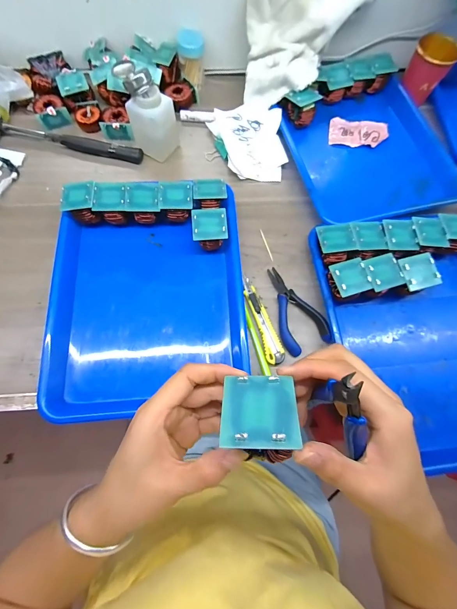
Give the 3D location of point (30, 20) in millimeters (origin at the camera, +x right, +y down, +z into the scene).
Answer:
(-331, -475, 467)

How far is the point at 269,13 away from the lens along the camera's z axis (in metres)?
0.443

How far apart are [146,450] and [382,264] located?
1.157ft

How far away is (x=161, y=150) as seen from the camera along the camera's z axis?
1.491 feet

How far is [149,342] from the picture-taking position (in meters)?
0.376

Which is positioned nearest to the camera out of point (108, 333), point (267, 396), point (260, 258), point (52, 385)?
point (267, 396)

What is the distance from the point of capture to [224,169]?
0.478 m

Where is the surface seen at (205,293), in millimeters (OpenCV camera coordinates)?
(-33, -16, 404)

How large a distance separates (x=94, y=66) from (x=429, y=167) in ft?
1.938

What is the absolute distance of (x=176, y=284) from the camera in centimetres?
40.8

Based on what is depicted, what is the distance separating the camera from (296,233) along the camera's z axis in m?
0.431

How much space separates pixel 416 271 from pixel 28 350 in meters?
0.522

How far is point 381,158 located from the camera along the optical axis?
0.489 meters

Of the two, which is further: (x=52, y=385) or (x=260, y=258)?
(x=260, y=258)

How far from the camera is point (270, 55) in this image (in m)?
0.462

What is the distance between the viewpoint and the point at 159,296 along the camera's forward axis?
0.401 metres

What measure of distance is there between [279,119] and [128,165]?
0.888 ft

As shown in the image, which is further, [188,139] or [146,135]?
[188,139]

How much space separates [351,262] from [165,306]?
259mm

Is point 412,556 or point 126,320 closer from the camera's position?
point 412,556

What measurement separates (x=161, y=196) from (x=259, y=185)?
0.562ft

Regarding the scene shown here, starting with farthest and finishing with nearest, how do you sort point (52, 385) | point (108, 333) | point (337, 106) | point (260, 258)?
point (337, 106), point (260, 258), point (108, 333), point (52, 385)

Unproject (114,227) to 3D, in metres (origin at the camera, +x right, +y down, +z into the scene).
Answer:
(-0.176, -0.119, 0.429)
